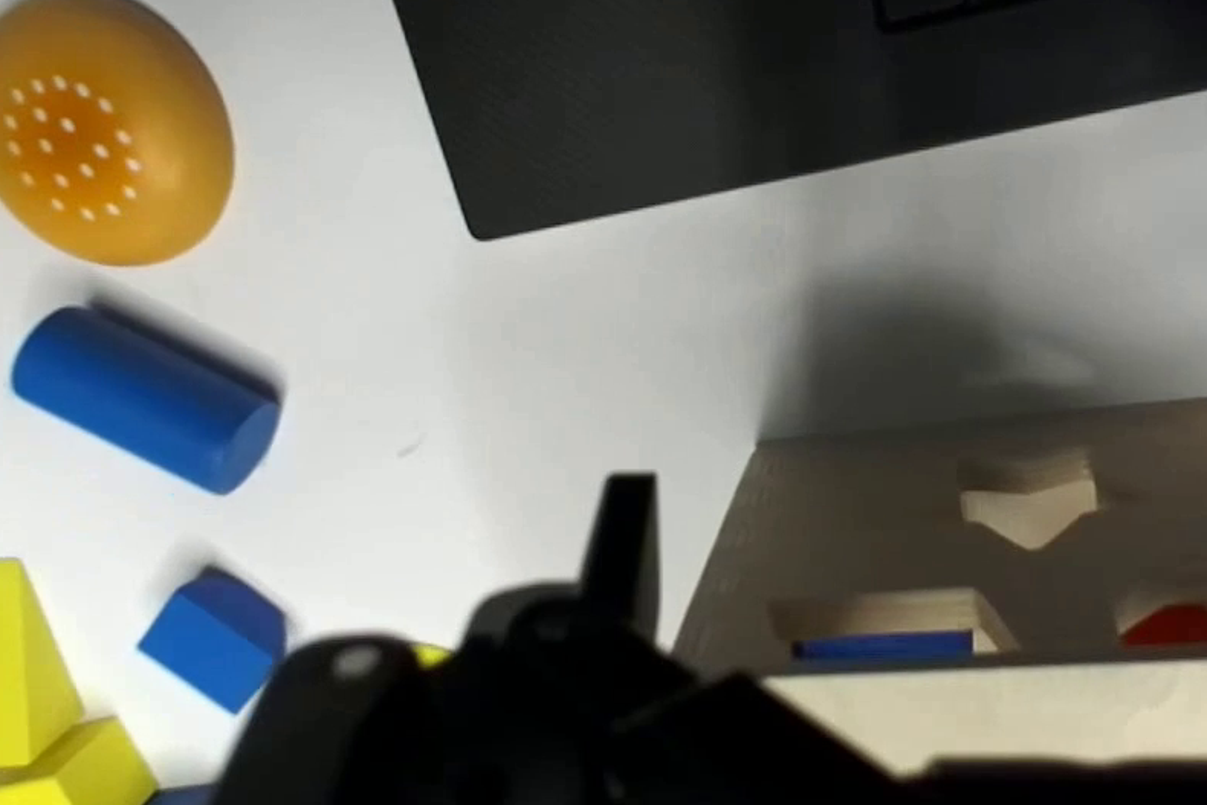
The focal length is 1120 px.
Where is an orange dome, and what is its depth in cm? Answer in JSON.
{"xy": [98, 126], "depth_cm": 27.2}
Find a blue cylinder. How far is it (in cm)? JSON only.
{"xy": [145, 397], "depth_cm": 29.3}
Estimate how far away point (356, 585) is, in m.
0.335
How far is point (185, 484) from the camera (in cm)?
33.1
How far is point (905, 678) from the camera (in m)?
0.181
